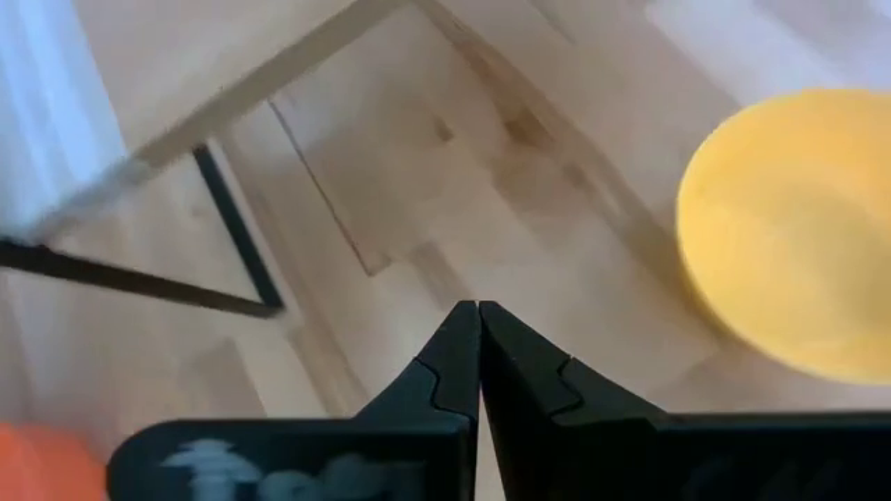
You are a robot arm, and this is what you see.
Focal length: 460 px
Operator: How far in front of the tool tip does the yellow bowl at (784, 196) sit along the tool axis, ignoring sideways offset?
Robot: 116 millimetres
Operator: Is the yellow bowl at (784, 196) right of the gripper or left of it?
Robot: Right
